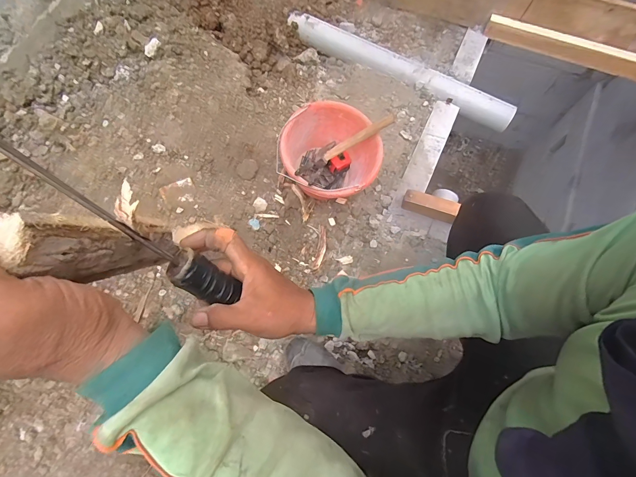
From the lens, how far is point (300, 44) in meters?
1.033

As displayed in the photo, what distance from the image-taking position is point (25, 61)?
778 millimetres

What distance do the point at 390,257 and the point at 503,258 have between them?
0.491 meters

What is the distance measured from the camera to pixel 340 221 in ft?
2.873

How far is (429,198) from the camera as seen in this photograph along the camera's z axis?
0.827 metres

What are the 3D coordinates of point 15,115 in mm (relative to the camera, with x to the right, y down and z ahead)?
(-699, -285, 747)

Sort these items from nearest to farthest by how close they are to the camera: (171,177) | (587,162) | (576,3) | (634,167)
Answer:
(171,177)
(576,3)
(634,167)
(587,162)

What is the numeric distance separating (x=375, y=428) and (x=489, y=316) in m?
0.176

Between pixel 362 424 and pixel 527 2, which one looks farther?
pixel 527 2

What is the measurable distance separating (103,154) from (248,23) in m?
0.606

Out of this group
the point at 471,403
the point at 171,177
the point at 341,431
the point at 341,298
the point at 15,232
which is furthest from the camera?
the point at 171,177

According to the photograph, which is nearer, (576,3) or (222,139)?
(222,139)

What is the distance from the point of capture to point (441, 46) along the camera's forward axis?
1.063 meters

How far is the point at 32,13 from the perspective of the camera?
2.536ft

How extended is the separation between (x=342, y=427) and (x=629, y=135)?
2.090 metres

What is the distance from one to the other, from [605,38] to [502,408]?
1.173 meters

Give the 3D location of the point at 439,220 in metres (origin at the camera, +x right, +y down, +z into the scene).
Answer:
(0.329, -0.049, 0.871)

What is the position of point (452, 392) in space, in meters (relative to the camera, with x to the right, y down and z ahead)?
(0.182, 0.208, 0.436)

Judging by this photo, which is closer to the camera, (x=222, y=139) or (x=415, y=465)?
(x=415, y=465)

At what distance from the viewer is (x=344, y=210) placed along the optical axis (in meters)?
0.881

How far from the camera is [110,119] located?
0.789 m

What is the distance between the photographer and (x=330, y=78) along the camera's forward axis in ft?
3.353

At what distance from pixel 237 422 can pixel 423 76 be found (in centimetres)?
106.2
